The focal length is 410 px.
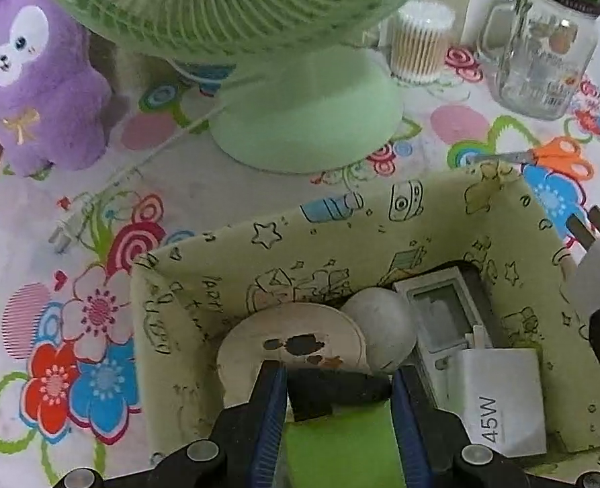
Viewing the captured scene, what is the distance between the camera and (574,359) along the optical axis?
0.505 feet

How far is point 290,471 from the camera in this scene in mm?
159

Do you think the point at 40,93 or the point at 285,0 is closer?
the point at 285,0

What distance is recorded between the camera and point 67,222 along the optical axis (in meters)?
0.316

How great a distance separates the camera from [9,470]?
0.692 ft

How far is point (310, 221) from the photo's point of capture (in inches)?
7.11

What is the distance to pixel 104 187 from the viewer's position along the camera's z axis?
334mm

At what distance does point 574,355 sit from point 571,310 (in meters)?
0.022

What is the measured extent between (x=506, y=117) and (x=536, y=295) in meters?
0.234

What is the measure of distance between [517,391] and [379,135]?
0.230 metres

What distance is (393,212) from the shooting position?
0.611 ft

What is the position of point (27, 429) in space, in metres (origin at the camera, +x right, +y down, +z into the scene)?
(-0.201, 0.128, 0.228)

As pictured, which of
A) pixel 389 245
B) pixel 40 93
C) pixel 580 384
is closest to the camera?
pixel 580 384

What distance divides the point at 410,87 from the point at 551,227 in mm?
249

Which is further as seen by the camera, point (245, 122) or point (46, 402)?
point (245, 122)

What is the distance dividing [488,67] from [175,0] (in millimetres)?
354

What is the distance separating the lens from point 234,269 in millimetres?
190

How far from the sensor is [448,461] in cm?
7.2

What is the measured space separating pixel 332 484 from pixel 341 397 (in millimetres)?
54

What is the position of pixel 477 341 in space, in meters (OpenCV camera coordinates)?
(0.099, 0.054, 0.211)

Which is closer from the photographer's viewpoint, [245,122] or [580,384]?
[580,384]

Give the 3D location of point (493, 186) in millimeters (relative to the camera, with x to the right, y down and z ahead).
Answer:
(96, -30, 189)

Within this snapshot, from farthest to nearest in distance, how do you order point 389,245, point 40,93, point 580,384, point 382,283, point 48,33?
point 40,93
point 48,33
point 382,283
point 389,245
point 580,384
